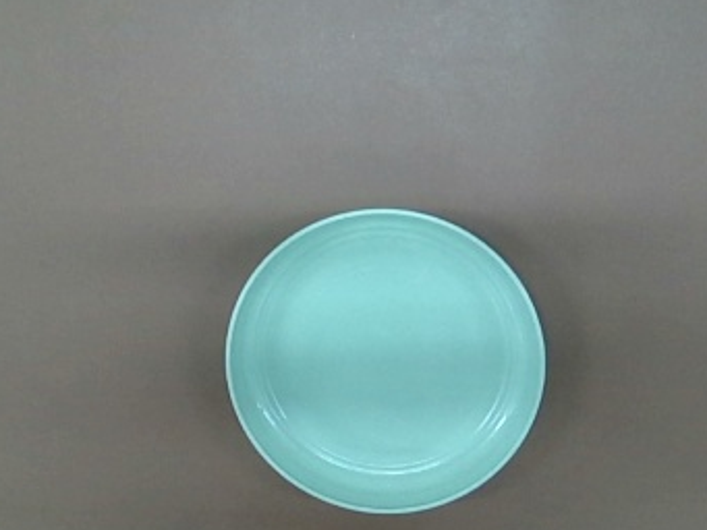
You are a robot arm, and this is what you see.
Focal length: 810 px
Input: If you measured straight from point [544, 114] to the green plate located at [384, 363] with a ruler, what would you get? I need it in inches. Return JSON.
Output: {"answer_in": 7.3}
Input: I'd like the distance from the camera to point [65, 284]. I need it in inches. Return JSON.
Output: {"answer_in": 20.9}
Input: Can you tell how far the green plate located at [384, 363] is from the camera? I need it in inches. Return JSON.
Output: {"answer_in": 20.6}
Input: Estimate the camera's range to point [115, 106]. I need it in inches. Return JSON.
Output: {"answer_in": 20.0}
